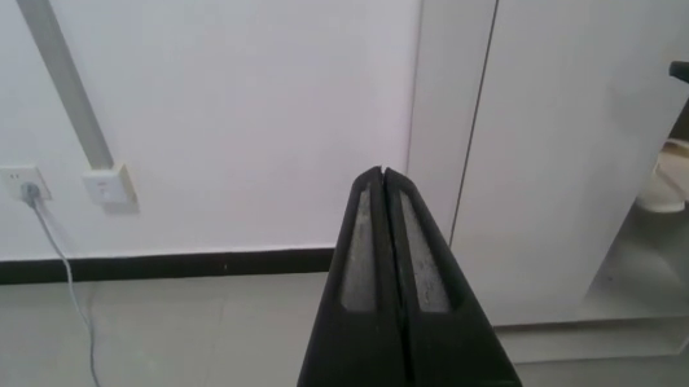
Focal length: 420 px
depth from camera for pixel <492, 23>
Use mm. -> It's 355 mm away.
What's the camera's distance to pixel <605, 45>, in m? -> It's roughly 0.378 m from the lens.
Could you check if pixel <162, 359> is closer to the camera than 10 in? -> no
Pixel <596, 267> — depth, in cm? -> Approximately 57.4 cm.
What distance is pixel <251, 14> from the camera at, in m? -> I'd estimate 0.578 m.
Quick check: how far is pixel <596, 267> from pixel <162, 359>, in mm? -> Estimated: 707 mm.
